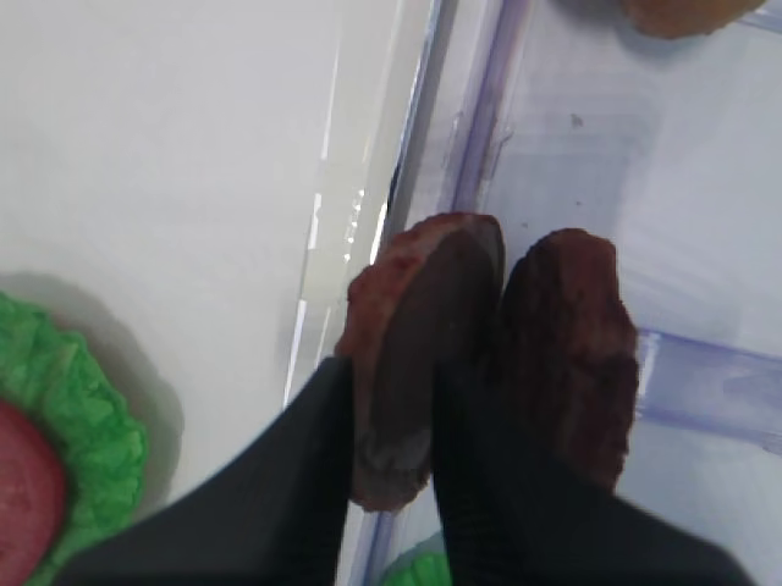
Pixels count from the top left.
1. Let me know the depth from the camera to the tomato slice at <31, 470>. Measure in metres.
0.19 m
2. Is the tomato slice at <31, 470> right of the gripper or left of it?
left
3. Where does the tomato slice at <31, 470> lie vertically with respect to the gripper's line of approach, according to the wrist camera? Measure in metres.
down 0.06 m
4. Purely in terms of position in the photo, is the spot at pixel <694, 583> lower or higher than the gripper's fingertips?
lower
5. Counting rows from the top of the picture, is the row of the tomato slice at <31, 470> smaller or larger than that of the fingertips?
larger
